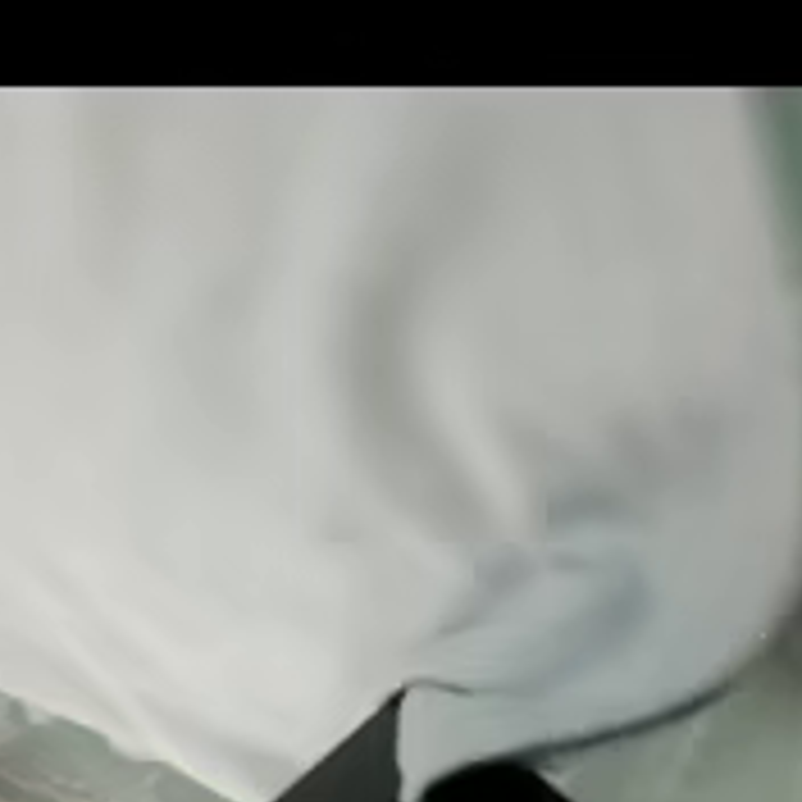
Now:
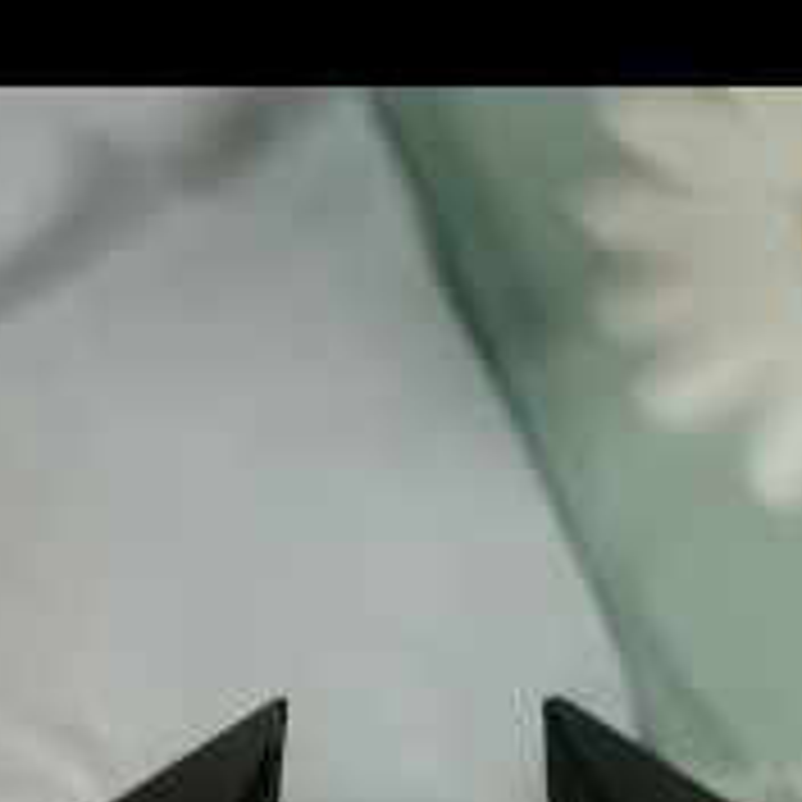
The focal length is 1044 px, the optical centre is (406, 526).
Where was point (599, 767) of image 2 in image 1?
on the gripper
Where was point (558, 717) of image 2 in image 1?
on the gripper
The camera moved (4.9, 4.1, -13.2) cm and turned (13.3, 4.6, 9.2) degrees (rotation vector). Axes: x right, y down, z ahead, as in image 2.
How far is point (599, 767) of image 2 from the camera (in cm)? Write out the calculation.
Same point in image 1: it moves with the camera, so can't triangulate
Estimated depth ≈ 16.1 cm
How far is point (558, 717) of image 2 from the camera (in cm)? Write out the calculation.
Same point in image 1: it moves with the camera, so can't triangulate
Estimated depth ≈ 18.5 cm
